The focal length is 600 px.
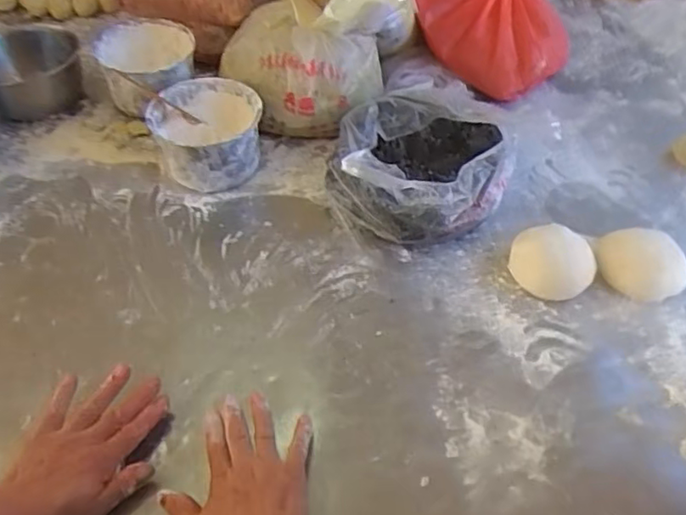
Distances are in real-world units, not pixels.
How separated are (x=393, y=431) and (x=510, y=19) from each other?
718 millimetres

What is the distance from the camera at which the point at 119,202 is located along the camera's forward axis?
0.84 m

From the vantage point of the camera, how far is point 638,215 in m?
0.83

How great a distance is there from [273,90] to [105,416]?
508mm

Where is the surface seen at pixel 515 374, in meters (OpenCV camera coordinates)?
(0.193, 0.130, 0.675)

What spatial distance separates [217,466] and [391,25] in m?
0.71

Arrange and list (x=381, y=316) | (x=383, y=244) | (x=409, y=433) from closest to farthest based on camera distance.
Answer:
(x=409, y=433)
(x=381, y=316)
(x=383, y=244)

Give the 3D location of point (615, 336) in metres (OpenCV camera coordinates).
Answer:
(0.320, 0.092, 0.711)

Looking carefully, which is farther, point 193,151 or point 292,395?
point 193,151

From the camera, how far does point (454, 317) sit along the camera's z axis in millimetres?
727

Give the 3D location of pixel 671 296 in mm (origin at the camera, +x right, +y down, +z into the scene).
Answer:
(397, 47, 731)

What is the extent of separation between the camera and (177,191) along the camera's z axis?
34.58 inches

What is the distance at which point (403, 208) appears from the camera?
76.3cm

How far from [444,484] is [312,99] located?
1.809 feet

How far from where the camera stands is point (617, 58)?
108.3cm

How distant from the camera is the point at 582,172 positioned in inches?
35.32

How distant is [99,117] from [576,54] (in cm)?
82.6

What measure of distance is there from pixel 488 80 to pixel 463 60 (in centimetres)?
5.1

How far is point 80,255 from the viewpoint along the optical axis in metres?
0.78

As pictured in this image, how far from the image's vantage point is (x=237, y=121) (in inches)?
35.16

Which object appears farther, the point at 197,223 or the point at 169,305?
the point at 197,223

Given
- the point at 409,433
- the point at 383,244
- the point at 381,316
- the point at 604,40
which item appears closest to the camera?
the point at 409,433

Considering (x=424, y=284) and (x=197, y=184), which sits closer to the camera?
(x=424, y=284)
